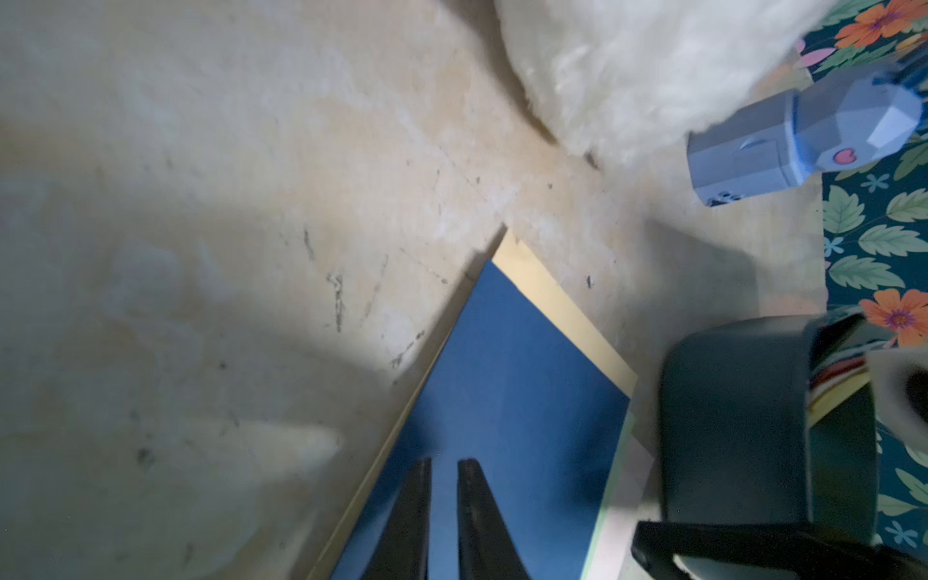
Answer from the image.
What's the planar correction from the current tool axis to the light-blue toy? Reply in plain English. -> In its own frame, the gripper should go toward the light-blue toy by 22.6 cm right and 8.3 cm up.
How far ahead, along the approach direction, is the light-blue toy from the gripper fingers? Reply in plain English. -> Depth-wise, along the approach, the light-blue toy lies in front of the fingers by 14.8 cm.
